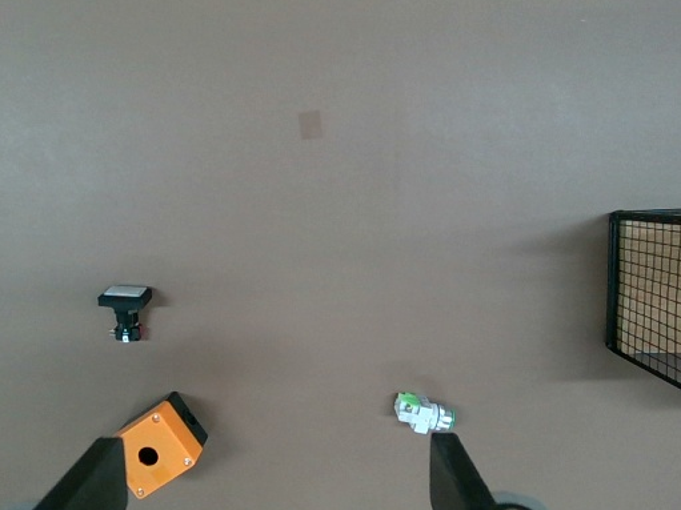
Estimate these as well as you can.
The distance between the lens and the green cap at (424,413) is 56.9 cm.
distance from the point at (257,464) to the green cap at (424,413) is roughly 20.9 cm
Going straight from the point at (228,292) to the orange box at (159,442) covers 17.6 cm.
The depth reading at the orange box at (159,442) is 53.6 cm.
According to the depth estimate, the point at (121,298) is 55.0 cm from the camera.
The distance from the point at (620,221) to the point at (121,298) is 54.8 cm.
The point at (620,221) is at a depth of 57.3 cm.
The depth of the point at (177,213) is 57.2 cm.
